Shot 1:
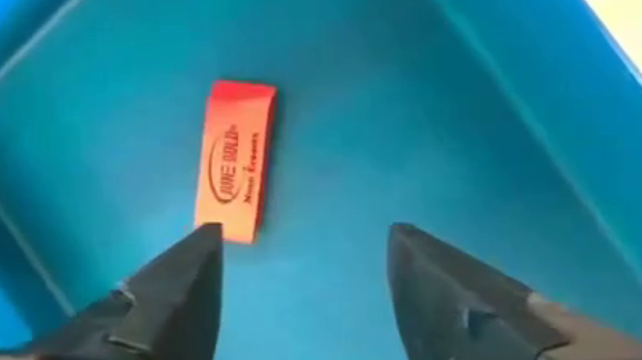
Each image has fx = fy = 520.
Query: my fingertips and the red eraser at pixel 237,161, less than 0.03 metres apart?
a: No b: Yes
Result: a
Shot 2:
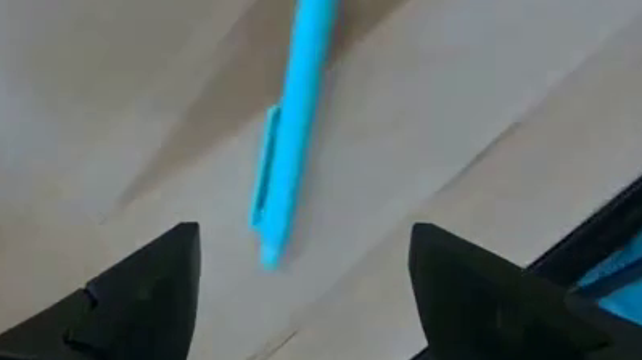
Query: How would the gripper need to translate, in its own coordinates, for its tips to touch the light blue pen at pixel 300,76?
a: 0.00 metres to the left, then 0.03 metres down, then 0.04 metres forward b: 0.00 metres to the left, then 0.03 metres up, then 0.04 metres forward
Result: b
